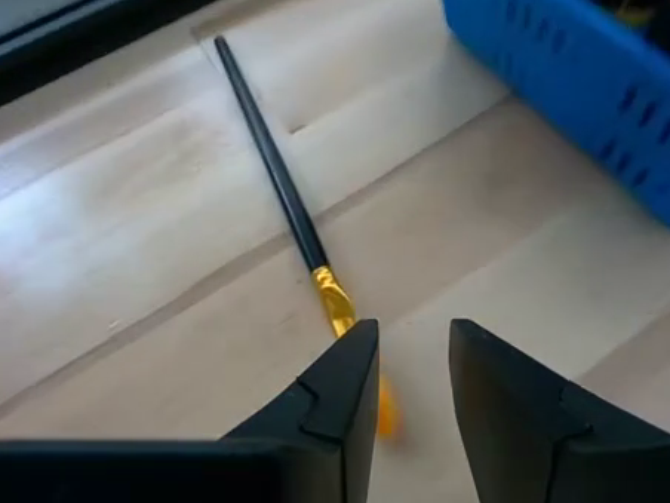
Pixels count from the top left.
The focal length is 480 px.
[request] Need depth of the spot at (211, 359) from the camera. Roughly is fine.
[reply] 0.16 meters
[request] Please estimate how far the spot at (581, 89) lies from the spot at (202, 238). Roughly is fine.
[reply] 0.14 meters
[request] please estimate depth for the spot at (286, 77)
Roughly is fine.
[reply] 0.21 meters
